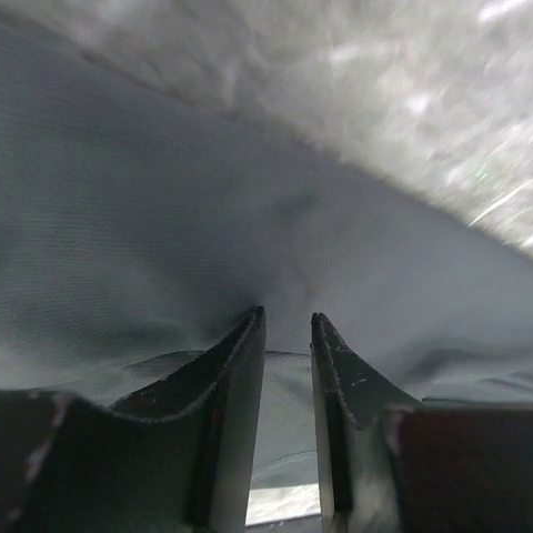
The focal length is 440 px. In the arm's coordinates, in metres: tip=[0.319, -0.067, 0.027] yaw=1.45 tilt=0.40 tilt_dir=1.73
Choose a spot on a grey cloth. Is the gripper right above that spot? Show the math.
Grey cloth: at (124, 219)
Where the gripper would land: (273, 291)
Offset right in the picture ≈ -0.041 m
Offset up in the picture ≈ 0.045 m
Picture right, in the arm's axes = (cos(yaw), sin(yaw)) = (cos(1.45), sin(1.45)) = (0.121, 0.993)
Picture up, in the arm's axes = (-sin(yaw), cos(yaw)) = (-0.993, 0.121)
Move = offset right · picture right + offset up · picture up = -0.041 · (0.121, 0.993) + 0.045 · (-0.993, 0.121) = (-0.050, -0.035) m
Goal = tip + move = (0.319, -0.067) + (-0.050, -0.035) = (0.269, -0.102) m
Distance to move = √((-0.050)² + (-0.035)²) = 0.061 m
Lined up (within 0.02 m)? 0.061 ≥ 0.02, so no
